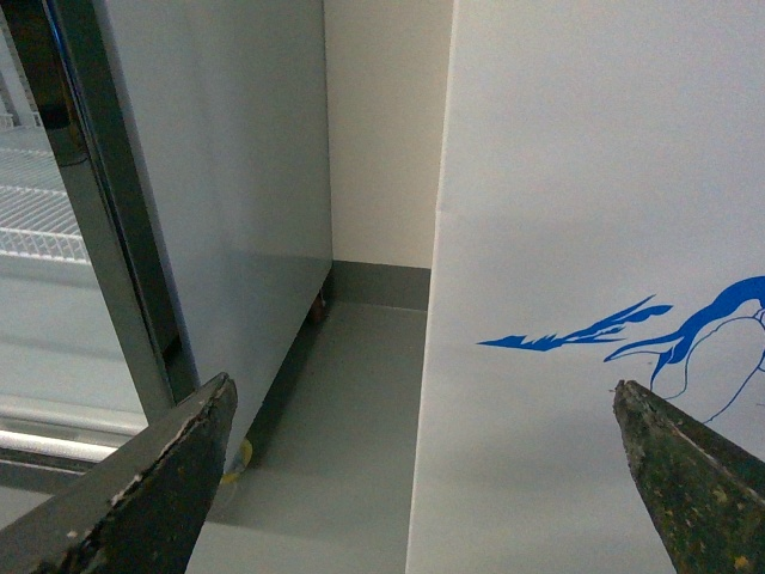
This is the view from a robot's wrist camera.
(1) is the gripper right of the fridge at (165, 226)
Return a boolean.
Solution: True
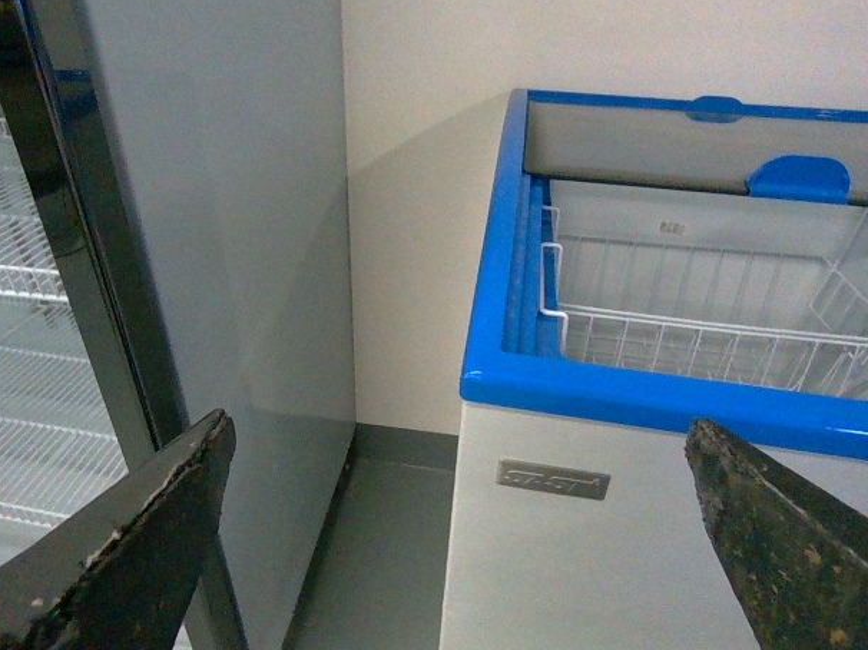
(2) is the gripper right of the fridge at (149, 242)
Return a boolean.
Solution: True
